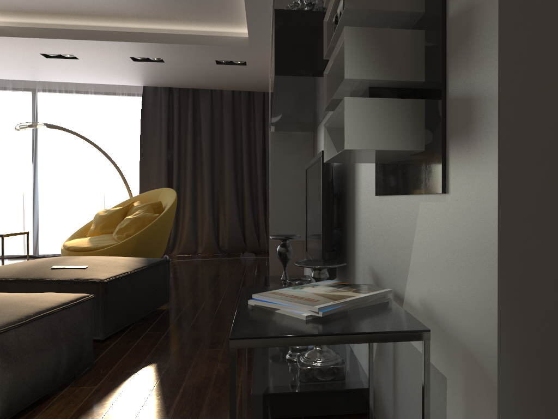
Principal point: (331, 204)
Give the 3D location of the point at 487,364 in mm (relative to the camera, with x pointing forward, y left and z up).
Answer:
(929, -302, -310)

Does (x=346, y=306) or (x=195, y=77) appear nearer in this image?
(x=346, y=306)

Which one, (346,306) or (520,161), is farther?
(346,306)

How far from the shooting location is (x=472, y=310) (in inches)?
39.2

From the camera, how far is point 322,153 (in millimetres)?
2435

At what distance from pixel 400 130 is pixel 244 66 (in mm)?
5056

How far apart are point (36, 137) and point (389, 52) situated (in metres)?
7.33

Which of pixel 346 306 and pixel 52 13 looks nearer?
pixel 346 306

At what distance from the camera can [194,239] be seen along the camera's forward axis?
7337 mm

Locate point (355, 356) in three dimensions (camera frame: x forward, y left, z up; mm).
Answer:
(2307, -114, -730)

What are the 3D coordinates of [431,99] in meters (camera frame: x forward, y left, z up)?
(1.20, -0.25, 0.27)

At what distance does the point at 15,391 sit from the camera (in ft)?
5.92

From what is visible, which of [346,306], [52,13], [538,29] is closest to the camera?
[538,29]

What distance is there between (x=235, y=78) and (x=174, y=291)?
10.6ft

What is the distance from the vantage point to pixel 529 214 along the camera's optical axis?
0.88m

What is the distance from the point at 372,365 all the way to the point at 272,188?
273 centimetres

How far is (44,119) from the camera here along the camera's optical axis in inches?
279

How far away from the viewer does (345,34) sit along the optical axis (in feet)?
4.03

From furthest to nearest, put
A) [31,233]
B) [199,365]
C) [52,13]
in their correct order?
[31,233]
[52,13]
[199,365]

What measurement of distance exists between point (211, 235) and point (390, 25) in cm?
641

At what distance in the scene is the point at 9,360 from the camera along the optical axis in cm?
178

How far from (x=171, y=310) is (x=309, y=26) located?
96.6 inches

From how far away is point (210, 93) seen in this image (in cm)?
725
